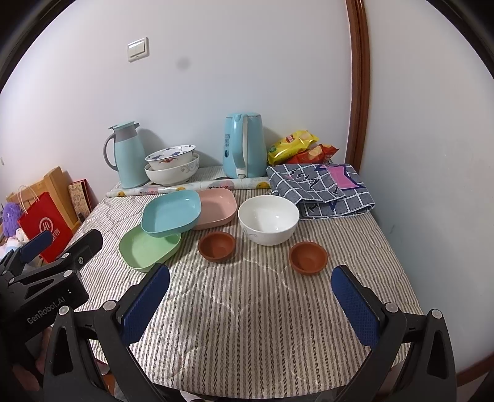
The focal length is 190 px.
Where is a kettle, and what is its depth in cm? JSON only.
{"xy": [244, 152], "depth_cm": 52.8}
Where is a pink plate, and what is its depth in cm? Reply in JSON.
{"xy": [218, 204], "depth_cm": 50.6}
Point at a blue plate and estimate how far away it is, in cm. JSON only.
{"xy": [170, 214], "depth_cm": 42.3}
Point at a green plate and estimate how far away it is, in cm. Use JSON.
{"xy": [141, 250], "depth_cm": 37.3}
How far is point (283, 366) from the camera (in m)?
0.20
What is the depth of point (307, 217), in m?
0.44
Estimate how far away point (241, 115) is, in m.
0.46
